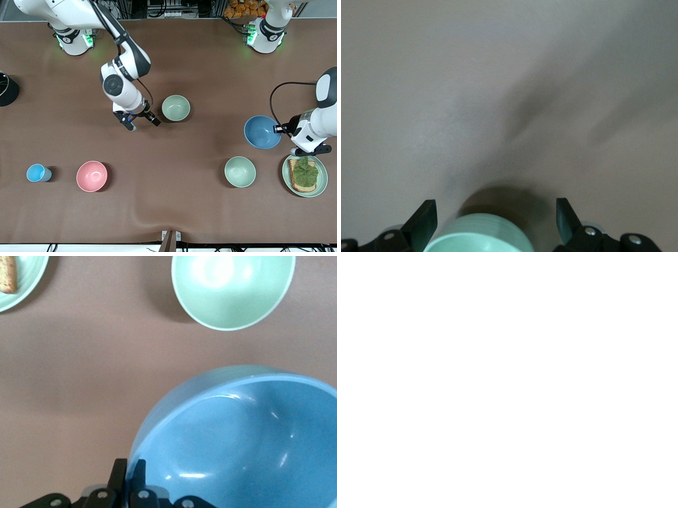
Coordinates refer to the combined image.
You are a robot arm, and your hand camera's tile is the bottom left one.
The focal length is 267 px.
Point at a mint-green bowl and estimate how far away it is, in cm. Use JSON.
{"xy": [233, 270], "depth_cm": 32.6}
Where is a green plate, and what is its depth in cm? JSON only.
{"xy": [27, 264], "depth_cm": 30.5}
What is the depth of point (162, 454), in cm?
18.5
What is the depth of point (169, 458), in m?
0.189
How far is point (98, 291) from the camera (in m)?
0.333
